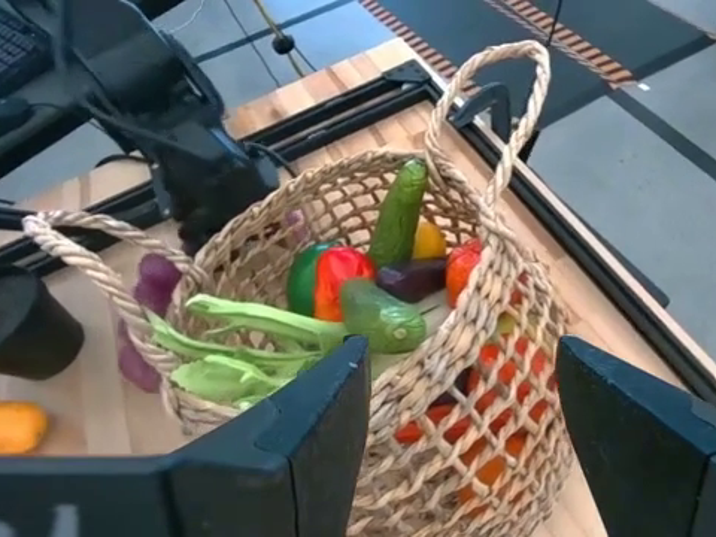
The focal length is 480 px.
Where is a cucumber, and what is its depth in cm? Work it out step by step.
Location: (396, 225)
Edge pixels: (380, 209), (418, 218)
Size in pixels = sqrt((418 - 380)**2 + (218 - 209)**2) = 39 px
Real size ~ 3.5 cm
Depth = focal length * real size / size in pixels = 480 * 3.5 / 39 = 43.1 cm
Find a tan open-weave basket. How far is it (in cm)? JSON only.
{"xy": [422, 497], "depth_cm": 29.2}
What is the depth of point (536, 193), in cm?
59.8
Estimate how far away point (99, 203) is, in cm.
70.4
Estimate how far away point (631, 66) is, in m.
1.948
